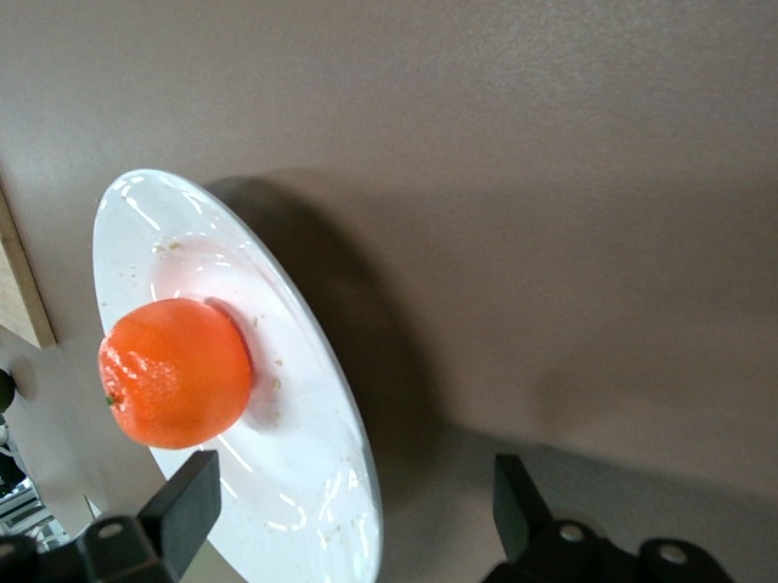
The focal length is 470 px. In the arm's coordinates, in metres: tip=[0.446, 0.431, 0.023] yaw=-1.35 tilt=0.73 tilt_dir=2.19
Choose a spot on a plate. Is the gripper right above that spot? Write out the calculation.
Plate: at (300, 501)
Spot straight below the gripper: (409, 425)
Error right in the picture ~ -0.059 m
Error up in the picture ~ -0.068 m
Picture right, in the arm's axes = (cos(yaw), sin(yaw)) = (cos(-1.35), sin(-1.35)) = (0.219, -0.976)
Picture up, in the arm's axes = (-sin(yaw), cos(yaw)) = (0.976, 0.219)
Move = error right * picture right + error up * picture up = -0.059 * (0.219, -0.976) + (-0.068) * (0.976, 0.219) = (-0.079, 0.043) m
Target = tip + move = (0.446, 0.431) + (-0.079, 0.043) = (0.367, 0.474) m
Distance to move = sqrt((-0.079)**2 + 0.043**2) = 0.090 m
Lined up (within 0.02 m)? 0.090 >= 0.02, so no
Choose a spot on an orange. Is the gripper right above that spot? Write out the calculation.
Orange: at (174, 361)
Spot straight below the gripper: (409, 425)
Error right in the picture ~ -0.095 m
Error up in the picture ~ 0.013 m
Picture right, in the arm's axes = (cos(yaw), sin(yaw)) = (cos(-1.35), sin(-1.35)) = (0.219, -0.976)
Picture up, in the arm's axes = (-sin(yaw), cos(yaw)) = (0.976, 0.219)
Move = error right * picture right + error up * picture up = -0.095 * (0.219, -0.976) + 0.013 * (0.976, 0.219) = (-0.008, 0.096) m
Target = tip + move = (0.446, 0.431) + (-0.008, 0.096) = (0.438, 0.527) m
Distance to move = sqrt((-0.008)**2 + 0.096**2) = 0.096 m
Lined up (within 0.02 m)? 0.096 >= 0.02, so no
